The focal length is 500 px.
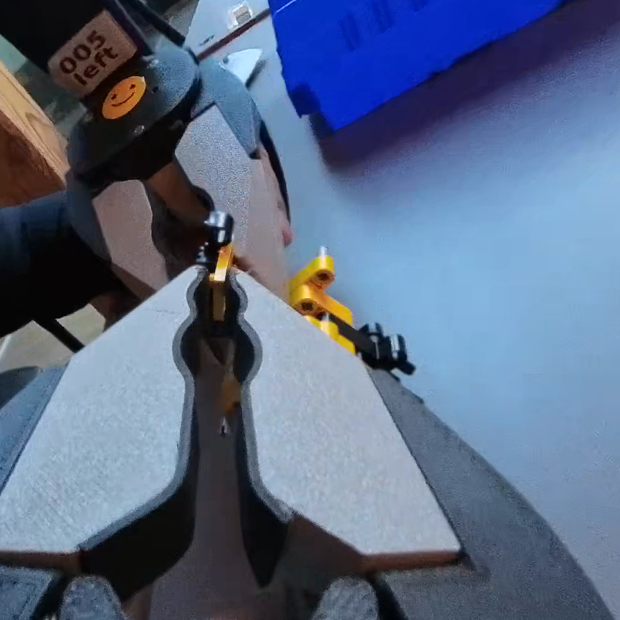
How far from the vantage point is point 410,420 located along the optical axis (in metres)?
0.089

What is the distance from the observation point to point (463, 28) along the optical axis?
387 millimetres

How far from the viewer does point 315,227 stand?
1.118 feet

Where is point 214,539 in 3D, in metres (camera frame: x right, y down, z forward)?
(-0.043, 0.098, 0.207)

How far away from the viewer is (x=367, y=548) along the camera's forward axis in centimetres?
6.6

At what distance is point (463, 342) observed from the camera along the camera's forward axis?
0.227 m

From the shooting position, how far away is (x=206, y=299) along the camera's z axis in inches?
4.86

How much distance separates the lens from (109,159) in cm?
21.0

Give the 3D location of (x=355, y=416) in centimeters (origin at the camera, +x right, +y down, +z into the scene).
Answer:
(0.6, 1.8, 8.8)

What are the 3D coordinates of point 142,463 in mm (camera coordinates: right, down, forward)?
(-26, 23, 72)

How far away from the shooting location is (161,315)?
10.6cm

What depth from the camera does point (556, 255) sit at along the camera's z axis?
0.787 feet
